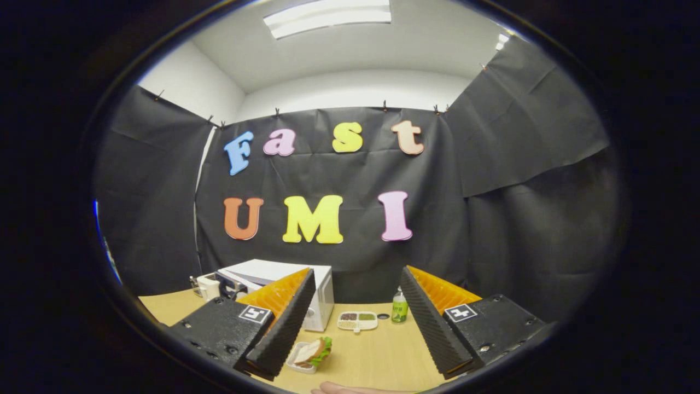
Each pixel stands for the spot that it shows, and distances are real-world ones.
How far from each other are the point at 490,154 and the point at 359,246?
85.0 centimetres

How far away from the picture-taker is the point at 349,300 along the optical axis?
80.8 cm

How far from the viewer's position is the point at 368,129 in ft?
3.397

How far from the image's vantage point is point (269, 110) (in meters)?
1.459

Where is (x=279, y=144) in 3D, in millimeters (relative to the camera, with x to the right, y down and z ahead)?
(-488, -430, 1052)

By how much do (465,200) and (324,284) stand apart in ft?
2.845

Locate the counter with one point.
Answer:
[377,355]

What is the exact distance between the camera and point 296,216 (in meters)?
0.952

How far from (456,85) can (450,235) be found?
2.092 m

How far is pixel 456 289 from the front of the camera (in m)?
0.087

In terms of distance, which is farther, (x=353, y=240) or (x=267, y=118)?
(x=267, y=118)

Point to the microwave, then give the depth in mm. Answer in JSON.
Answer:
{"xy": [323, 295], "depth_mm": 537}

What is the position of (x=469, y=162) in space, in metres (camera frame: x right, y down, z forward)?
(0.643, -0.240, 0.775)

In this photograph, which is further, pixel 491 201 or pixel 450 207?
pixel 450 207

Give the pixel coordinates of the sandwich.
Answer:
[313,351]

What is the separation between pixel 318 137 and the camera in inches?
41.13

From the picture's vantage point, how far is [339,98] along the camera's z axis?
141.9 cm

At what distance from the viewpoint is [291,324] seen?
0.069 meters

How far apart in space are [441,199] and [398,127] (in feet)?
1.881

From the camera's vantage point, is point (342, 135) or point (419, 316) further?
point (342, 135)
